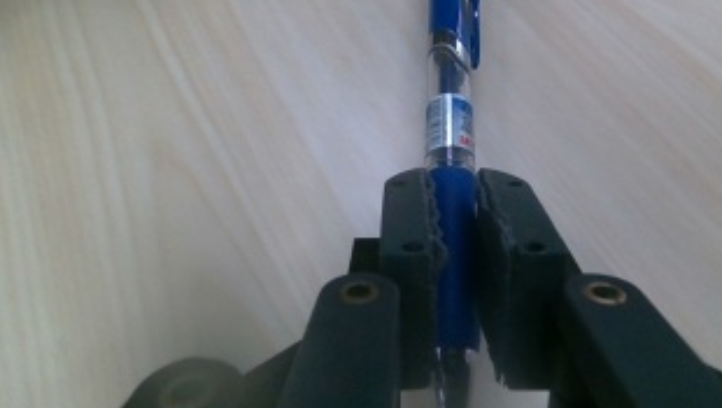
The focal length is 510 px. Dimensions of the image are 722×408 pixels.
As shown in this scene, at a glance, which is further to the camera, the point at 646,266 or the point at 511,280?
the point at 646,266

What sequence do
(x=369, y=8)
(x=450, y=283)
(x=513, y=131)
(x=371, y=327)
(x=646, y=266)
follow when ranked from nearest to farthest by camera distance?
(x=371, y=327), (x=450, y=283), (x=646, y=266), (x=513, y=131), (x=369, y=8)

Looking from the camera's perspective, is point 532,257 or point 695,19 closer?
point 532,257

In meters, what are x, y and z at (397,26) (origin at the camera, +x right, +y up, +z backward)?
(0.012, 0.057, -0.160)

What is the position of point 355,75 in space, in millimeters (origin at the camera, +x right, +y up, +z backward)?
(-1, 39, -152)

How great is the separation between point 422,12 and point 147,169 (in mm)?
96

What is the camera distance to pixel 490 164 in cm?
13.5

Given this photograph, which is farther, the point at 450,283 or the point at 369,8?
the point at 369,8

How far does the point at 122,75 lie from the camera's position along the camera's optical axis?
159mm

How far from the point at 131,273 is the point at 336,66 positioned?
0.263ft

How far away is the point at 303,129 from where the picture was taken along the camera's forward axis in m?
0.145

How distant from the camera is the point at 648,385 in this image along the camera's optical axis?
1.99 inches

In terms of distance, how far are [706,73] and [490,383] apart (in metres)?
0.117

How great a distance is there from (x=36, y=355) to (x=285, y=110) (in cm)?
8.4

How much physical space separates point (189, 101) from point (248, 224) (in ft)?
0.150

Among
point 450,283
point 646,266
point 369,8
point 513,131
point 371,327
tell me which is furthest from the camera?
point 369,8

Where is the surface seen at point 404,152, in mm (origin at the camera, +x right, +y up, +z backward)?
(12, 14, -139)

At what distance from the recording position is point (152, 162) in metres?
0.144

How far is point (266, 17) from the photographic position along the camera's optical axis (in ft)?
0.545

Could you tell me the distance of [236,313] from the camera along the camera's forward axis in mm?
123

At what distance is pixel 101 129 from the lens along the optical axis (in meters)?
0.150

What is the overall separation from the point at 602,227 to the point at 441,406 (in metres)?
0.066

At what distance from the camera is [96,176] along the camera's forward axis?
0.143 metres
